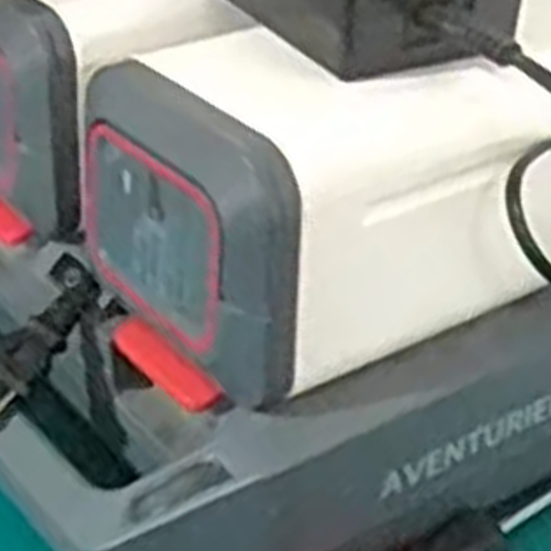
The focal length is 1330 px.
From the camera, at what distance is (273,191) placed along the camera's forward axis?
396mm

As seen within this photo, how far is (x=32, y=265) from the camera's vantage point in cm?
53.2

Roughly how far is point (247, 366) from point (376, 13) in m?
0.121

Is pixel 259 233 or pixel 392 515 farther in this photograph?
pixel 392 515

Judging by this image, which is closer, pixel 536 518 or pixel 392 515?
pixel 392 515

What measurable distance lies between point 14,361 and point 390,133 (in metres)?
0.166

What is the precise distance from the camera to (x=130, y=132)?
1.421 ft

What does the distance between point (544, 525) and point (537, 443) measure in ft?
0.109

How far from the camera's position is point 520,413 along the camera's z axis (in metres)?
0.484

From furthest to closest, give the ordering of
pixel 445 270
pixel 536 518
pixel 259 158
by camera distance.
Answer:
pixel 536 518, pixel 445 270, pixel 259 158

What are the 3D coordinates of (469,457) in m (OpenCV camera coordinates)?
(0.068, 0.064, 0.474)

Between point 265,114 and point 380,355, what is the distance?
0.318ft

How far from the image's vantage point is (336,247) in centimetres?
41.5

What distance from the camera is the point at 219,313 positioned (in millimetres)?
417

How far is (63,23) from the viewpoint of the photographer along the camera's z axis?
1.618 ft

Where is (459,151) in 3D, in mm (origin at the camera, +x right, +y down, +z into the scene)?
(60, -40, 435)

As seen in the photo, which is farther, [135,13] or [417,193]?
[135,13]

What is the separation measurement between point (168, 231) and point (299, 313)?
0.181 feet

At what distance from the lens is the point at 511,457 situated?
1.613ft

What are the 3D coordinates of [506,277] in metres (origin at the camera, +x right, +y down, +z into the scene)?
(0.081, 0.001, 0.470)

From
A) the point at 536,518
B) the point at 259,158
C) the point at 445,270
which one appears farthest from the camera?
the point at 536,518

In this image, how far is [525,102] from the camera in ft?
1.499

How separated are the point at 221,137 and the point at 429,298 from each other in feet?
0.320
